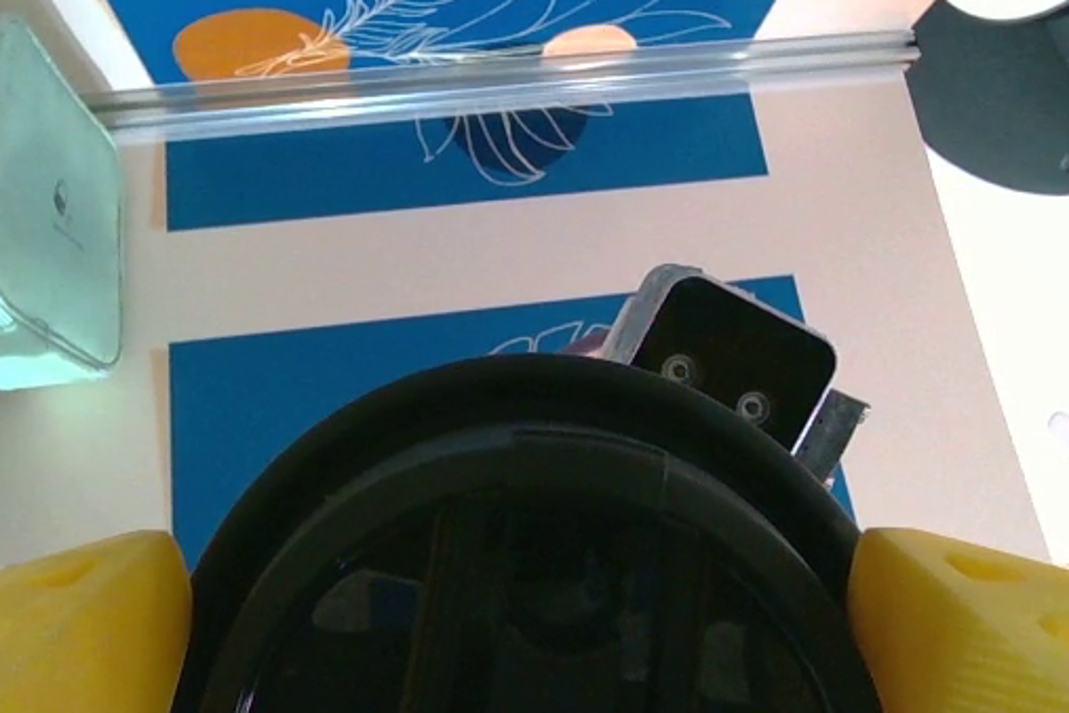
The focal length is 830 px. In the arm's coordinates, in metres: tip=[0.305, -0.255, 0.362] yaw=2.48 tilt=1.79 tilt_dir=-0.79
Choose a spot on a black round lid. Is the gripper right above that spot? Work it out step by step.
Black round lid: at (523, 587)
Spot straight below the gripper: (376, 603)
Gap right in the image: about 0.006 m
Gap up in the image: about -0.006 m
Image right, in the arm's axes = (cos(yaw), sin(yaw)) = (cos(2.48), sin(2.48)) = (-0.789, 0.614)
Image up, in the arm's axes = (-sin(yaw), cos(yaw)) = (-0.614, -0.789)
Move = gap right * image right + gap up * image up = 0.006 * (-0.789, 0.614) + (-0.006) * (-0.614, -0.789) = (-0.001, 0.008) m
New position = tip + move = (0.305, -0.255) + (-0.001, 0.008) = (0.304, -0.247) m
Length of the move = sqrt((-0.001)^2 + 0.008^2) = 0.008 m
Lined up (within 0.02 m)? 0.008 < 0.02, so yes
